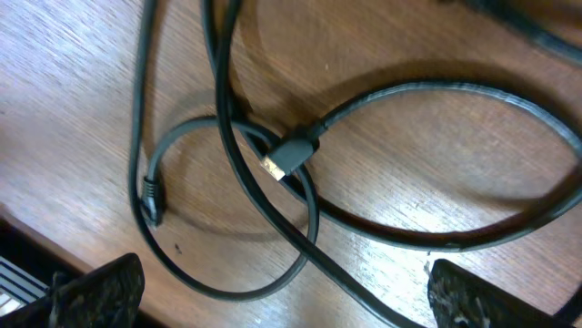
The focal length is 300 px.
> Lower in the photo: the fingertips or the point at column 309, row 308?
The point at column 309, row 308.
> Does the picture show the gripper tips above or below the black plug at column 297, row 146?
Below.
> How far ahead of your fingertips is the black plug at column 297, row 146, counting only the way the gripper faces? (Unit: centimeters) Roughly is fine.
5 centimeters forward.
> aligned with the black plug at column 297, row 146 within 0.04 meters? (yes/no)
Yes
